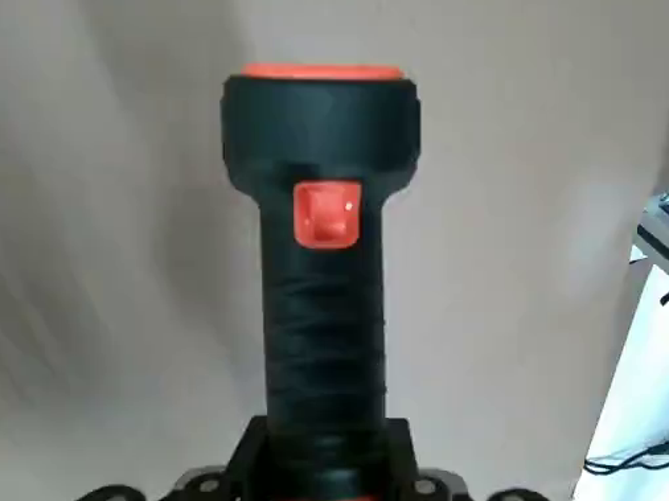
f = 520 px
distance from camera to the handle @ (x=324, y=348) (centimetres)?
12.3 cm
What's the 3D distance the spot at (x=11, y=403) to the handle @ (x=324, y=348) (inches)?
16.5 in
